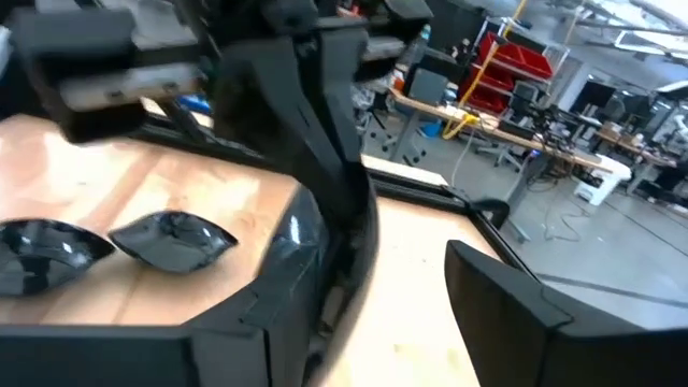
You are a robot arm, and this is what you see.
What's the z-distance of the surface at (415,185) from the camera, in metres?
0.682
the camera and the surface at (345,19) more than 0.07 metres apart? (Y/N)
Y
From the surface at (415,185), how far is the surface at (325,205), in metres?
0.561
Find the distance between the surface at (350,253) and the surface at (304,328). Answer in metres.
0.047
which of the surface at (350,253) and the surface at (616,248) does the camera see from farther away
surface at (616,248)
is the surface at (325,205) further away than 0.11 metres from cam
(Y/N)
Y
